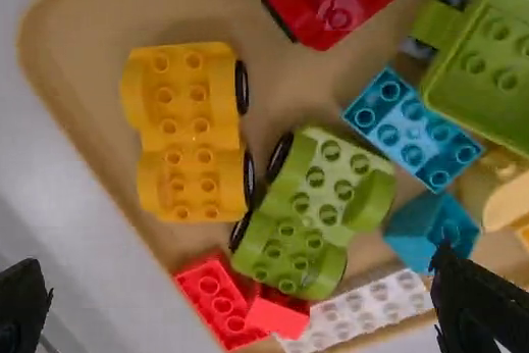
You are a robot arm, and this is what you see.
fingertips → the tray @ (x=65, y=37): 18 cm
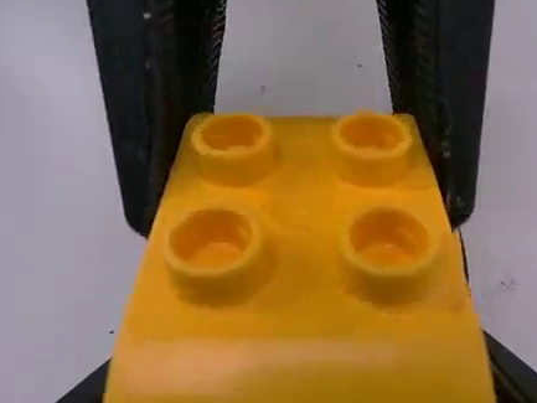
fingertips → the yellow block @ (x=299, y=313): 4 cm
